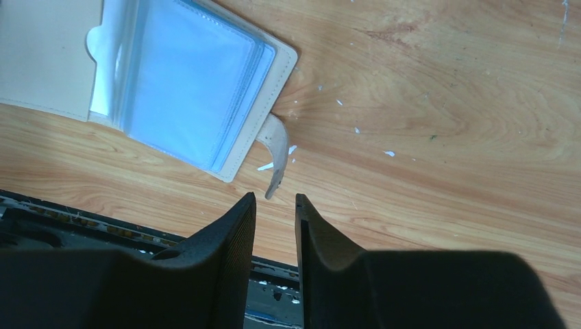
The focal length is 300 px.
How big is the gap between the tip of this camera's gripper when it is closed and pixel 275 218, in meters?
0.09

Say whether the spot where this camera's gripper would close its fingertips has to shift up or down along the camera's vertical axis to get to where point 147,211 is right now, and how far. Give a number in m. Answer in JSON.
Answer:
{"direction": "down", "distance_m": 0.021}

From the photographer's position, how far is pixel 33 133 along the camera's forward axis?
21.1 cm

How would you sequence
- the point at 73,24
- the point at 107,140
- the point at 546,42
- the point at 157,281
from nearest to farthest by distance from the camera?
the point at 157,281
the point at 546,42
the point at 73,24
the point at 107,140

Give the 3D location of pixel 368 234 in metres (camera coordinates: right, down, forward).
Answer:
(0.063, 0.055, 0.227)

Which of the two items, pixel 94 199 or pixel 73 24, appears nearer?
pixel 73 24

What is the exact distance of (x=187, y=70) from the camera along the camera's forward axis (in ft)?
0.53

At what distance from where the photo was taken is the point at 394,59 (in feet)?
0.49

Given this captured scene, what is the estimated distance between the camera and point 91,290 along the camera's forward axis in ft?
0.10

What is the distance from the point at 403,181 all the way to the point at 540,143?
0.08 meters

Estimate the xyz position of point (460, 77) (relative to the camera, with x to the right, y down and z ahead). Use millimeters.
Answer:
(89, -44, 151)

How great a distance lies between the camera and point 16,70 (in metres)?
0.18

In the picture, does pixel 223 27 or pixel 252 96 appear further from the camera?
pixel 252 96

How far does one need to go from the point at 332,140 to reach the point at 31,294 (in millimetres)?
164

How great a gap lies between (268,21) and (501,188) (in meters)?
0.17

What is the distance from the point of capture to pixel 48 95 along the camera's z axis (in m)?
0.18

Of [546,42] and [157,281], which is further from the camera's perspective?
[546,42]

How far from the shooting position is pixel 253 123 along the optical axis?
17.9 cm

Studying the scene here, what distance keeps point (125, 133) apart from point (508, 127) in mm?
237

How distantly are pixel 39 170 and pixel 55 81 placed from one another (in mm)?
96

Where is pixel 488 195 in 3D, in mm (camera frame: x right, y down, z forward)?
(132, 21, 192)

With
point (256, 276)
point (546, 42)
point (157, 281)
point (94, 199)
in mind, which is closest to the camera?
point (157, 281)

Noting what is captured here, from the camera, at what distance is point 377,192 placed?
7.96 inches

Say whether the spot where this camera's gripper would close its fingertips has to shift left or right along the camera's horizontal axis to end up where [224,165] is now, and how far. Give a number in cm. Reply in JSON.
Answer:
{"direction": "left", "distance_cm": 3.7}

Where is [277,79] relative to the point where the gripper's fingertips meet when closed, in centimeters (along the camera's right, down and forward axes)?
(0.0, -6.5, 1.3)

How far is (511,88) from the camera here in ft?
0.49

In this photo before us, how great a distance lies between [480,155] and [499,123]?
22 millimetres
